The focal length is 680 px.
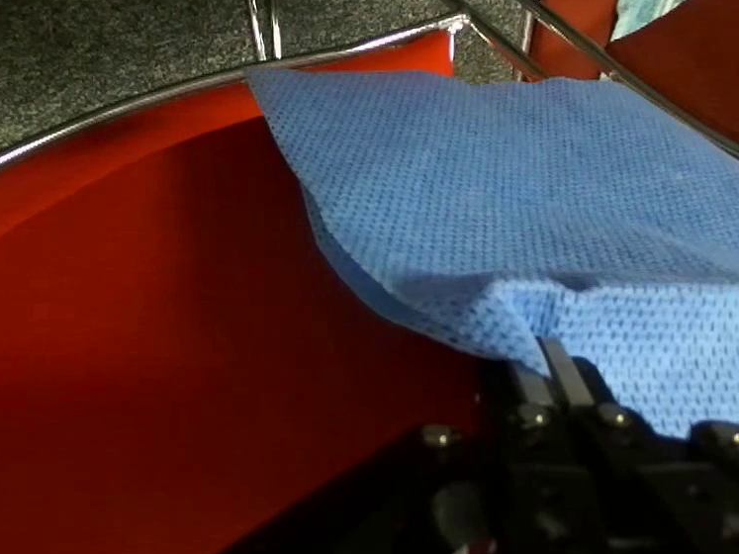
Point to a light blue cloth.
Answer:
[487,178]

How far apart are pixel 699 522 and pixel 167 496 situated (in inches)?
6.75

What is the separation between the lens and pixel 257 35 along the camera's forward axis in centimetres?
88.2

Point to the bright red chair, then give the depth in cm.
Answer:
(101,338), 25.7 cm

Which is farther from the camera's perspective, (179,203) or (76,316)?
(179,203)

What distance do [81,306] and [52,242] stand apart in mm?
41

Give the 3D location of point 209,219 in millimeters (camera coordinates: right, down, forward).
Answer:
(-66, -24, 284)

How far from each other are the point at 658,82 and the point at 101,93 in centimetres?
64.6

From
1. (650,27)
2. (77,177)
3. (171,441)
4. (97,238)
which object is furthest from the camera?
(650,27)

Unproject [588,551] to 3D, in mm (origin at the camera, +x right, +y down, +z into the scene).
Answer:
(28, 35, 85)

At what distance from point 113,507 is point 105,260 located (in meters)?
0.10

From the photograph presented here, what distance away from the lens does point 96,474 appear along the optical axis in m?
0.23

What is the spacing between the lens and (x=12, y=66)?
75.1cm

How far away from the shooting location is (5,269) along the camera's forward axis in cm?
28.9

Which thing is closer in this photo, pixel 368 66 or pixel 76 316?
pixel 76 316

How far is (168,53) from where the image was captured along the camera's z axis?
2.747ft

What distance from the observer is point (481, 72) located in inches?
44.50

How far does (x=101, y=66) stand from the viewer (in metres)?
0.80

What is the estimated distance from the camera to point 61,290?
10.80 inches
